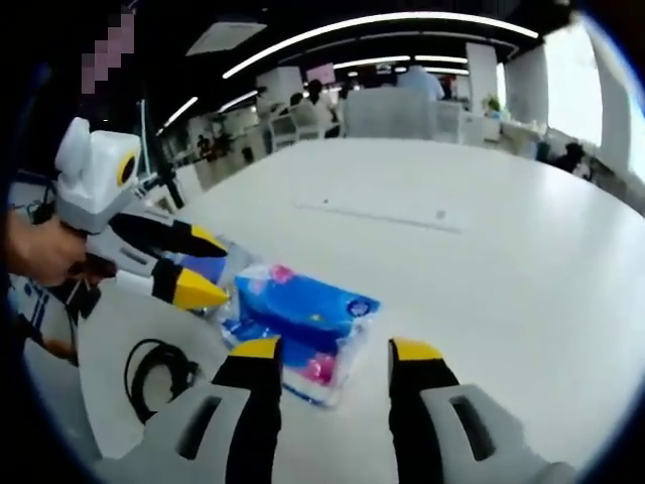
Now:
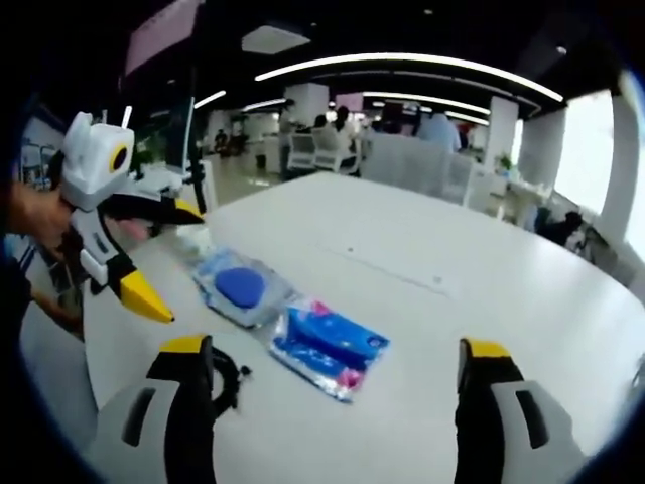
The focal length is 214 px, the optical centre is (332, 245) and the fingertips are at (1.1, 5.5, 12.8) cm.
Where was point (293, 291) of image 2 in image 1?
[253, 260]
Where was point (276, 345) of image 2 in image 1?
[228, 330]
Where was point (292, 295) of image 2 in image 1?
[249, 264]
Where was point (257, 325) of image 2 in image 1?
[204, 308]
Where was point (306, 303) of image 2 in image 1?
[263, 269]
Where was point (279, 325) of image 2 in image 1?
[229, 304]
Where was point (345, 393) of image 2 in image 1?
[318, 393]
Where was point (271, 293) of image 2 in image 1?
[230, 268]
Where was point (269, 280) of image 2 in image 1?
[230, 254]
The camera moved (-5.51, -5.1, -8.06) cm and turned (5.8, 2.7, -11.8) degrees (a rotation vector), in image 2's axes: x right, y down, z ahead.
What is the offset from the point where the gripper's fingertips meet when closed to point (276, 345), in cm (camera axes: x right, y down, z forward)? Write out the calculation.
Same point in image 1: (228, 330)
Lens distortion: too large to triangulate
Estimated depth ≈ 24.9 cm
Right of the camera ≈ -7.2 cm
Down from the camera ≈ 12.9 cm
Offset = (right, down, depth) − fingertips = (-7.2, 12.9, 24.9) − (1.1, 5.5, 12.8) = (-8.3, 7.4, 12.1) cm
If I closed now, would that point be between the fingertips? no
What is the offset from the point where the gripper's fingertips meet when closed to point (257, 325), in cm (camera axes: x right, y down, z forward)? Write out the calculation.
Same point in image 1: (204, 308)
Lens distortion: too large to triangulate
Estimated depth ≈ 27.4 cm
Right of the camera ≈ -10.6 cm
Down from the camera ≈ 11.2 cm
Offset = (right, down, depth) − fingertips = (-10.6, 11.2, 27.4) − (1.1, 5.5, 12.8) = (-11.7, 5.7, 14.6) cm
If I closed now, would that point be between the fingertips? no
